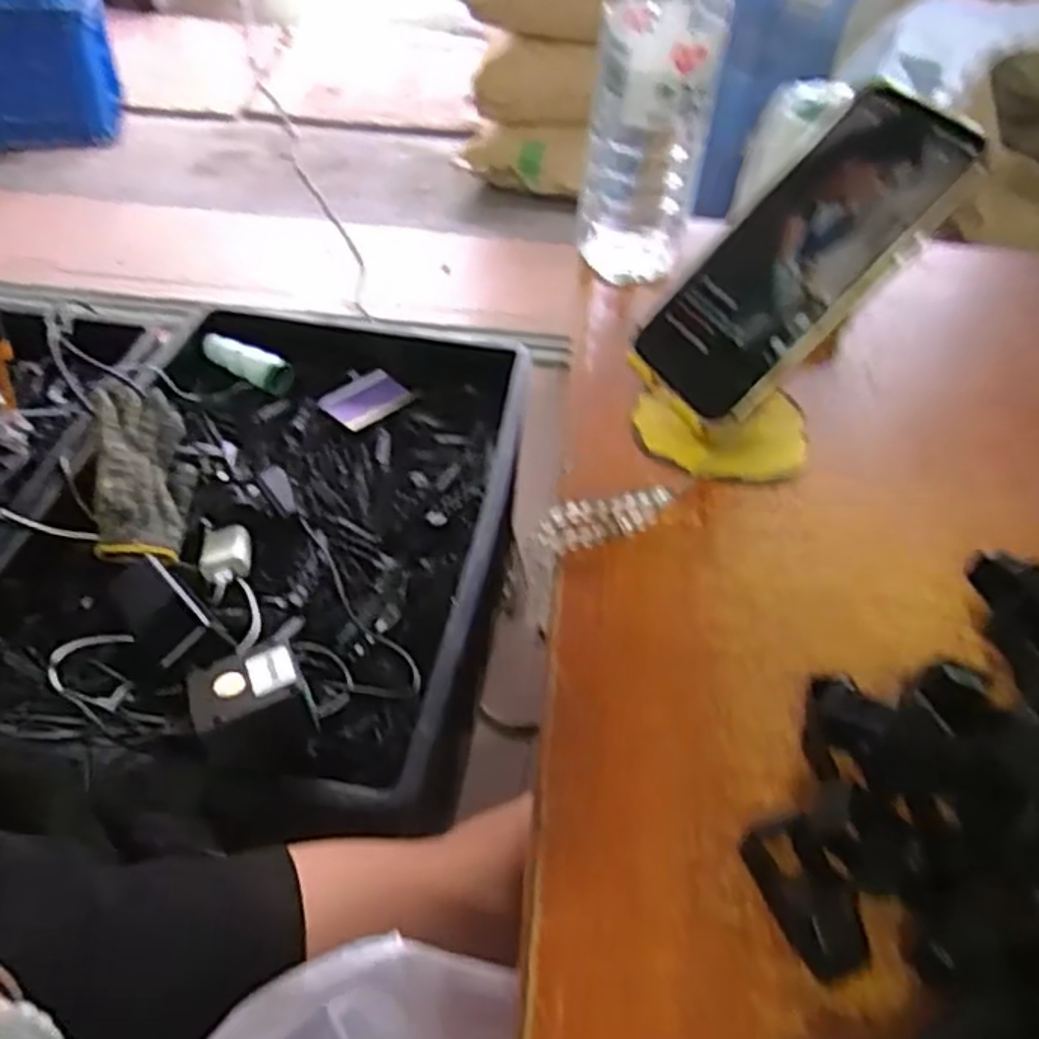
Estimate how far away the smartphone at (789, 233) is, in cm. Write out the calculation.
Opposite edges: (940, 110), (675, 397)
Actual span across the line of sight ≈ 18.3 cm
Span in pixels = √((940 − 675)² + (397 − 110)²) = 391 px
Focal length ≈ 860 px
Distance from the camera = focal length × actual span ÷ span in pixels = 860 × 18.3 ÷ 391 = 40.3 cm
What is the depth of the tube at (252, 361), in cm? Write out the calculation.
Opposite edges: (203, 338), (291, 384)
Actual span across the line of sight ≈ 11.6 cm
Span in pixels = √((291 − 203)² + (384 − 338)²) = 99 px
Distance from the camera = focal length × actual span ÷ span in pixels = 860 × 11.6 ÷ 99 = 100.8 cm
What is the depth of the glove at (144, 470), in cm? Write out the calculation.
Opposite edges: (147, 388), (148, 557)
Actual span across the line of sight ≈ 16.2 cm
Span in pixels = √((148 − 147)² + (557 − 388)²) = 169 px
Distance from the camera = focal length × actual span ÷ span in pixels = 860 × 16.2 ÷ 169 = 82.4 cm
